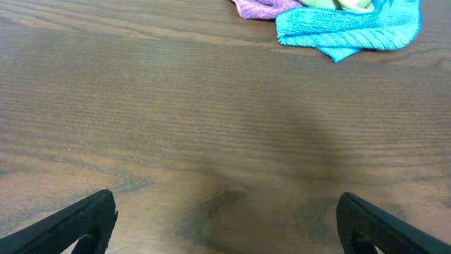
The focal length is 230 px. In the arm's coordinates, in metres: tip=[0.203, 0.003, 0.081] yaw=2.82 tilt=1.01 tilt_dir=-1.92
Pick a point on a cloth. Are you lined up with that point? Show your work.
Cloth: pixel (340, 32)
Going straight down, the gripper lands at: (217, 239)
Offset right in the image ≈ 0.145 m
Offset up in the image ≈ 0.229 m
Image right, in the arm's axes = (cos(yaw), sin(yaw)) = (cos(2.82), sin(2.82)) = (-0.949, 0.316)
Image up, in the arm's axes = (-sin(yaw), cos(yaw)) = (-0.316, -0.949)
Move = offset right * image right + offset up * image up = 0.145 * (-0.949, 0.316) + 0.229 * (-0.316, -0.949) = (-0.210, -0.172) m
Target = tip + move = (0.203, 0.003) + (-0.210, -0.172) = (-0.007, -0.169) m
Distance to move = sqrt((-0.210)^2 + (-0.172)^2) = 0.271 m
Lined up (within 0.02 m)? 0.271 >= 0.02, so no
